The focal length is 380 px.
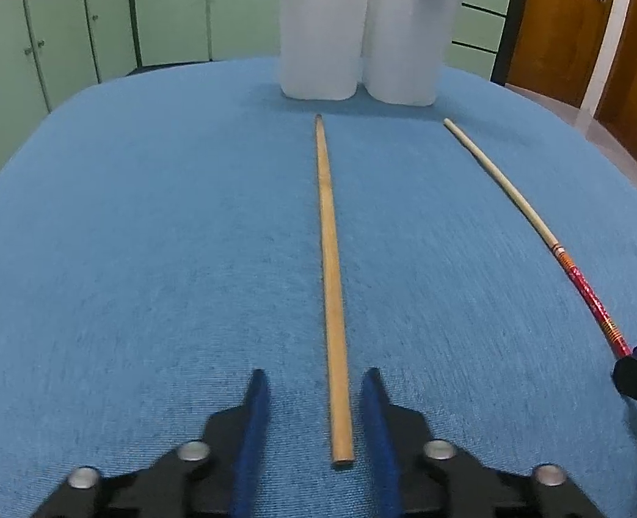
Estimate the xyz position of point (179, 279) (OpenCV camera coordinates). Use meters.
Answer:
(-0.061, 0.008, 0.156)

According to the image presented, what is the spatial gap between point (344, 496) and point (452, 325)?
8.2 centimetres

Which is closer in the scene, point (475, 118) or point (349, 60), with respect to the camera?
point (349, 60)

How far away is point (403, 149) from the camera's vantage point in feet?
0.81

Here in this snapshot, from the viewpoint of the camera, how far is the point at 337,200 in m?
0.20

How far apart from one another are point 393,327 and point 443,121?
213 millimetres

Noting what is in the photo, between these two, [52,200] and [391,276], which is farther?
[52,200]

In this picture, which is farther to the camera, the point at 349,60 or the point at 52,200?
the point at 349,60

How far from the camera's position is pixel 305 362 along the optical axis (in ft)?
0.43

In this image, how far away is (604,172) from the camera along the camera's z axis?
280mm

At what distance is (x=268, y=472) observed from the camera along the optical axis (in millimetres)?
103

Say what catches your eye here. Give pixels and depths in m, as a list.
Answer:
- white two-part holder (372, 34): 0.260 m
- plain wooden chopstick (331, 289): 0.154 m
- blue cloth (131, 266): 0.160 m

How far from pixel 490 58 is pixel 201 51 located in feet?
5.10

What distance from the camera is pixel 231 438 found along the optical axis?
0.268 feet

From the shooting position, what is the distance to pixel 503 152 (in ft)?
0.87

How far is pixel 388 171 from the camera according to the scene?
22.5cm

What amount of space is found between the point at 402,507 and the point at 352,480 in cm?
4.9

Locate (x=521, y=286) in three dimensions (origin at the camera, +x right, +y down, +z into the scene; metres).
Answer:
(0.101, 0.012, 0.167)
